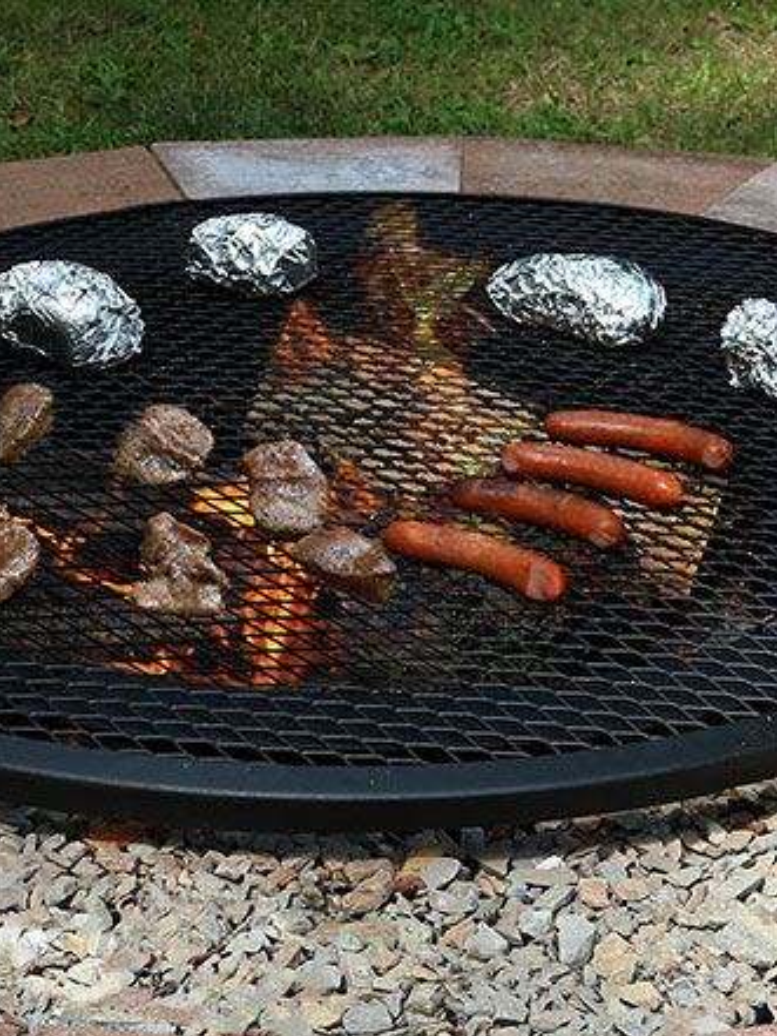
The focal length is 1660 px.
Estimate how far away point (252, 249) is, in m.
2.68
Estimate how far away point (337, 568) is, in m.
2.14
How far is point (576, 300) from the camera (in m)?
2.60
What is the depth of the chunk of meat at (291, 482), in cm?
227.1
